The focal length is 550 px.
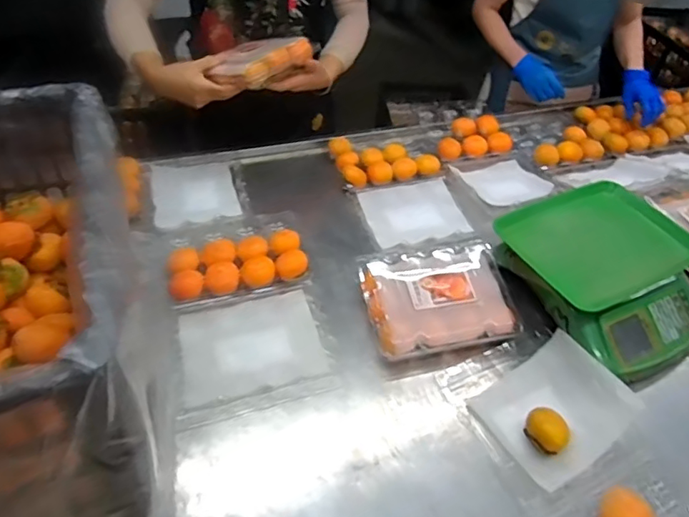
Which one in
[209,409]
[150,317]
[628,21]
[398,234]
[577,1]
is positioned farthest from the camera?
[628,21]

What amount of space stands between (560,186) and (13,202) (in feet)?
3.122

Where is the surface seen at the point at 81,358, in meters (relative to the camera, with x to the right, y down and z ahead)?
(-0.195, 0.071, 0.448)

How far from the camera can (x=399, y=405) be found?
0.767m

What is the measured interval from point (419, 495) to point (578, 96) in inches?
42.96

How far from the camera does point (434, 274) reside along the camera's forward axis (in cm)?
84.8

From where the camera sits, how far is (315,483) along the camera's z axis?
694mm

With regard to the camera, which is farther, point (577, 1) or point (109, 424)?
point (577, 1)

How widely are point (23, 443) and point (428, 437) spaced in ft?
1.474

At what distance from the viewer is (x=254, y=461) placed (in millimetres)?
718

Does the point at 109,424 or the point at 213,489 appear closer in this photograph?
the point at 109,424

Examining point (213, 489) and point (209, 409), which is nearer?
point (213, 489)

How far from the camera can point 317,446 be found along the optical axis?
0.731 metres

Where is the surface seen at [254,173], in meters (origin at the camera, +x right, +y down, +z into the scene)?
(-0.179, -0.178, 1.130)

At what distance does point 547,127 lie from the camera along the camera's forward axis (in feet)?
4.208

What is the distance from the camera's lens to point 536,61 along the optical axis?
125.4 cm

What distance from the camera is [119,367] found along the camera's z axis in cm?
46.9

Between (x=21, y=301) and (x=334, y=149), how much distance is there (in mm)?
646

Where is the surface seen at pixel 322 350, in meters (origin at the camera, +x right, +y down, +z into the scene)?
(-0.027, 0.128, 0.825)

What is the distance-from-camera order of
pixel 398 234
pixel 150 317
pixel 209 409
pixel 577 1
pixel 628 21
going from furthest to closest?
pixel 628 21
pixel 577 1
pixel 398 234
pixel 150 317
pixel 209 409

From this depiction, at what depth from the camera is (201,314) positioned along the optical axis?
85.6 cm

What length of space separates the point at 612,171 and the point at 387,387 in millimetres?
691

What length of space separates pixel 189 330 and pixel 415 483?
380 mm
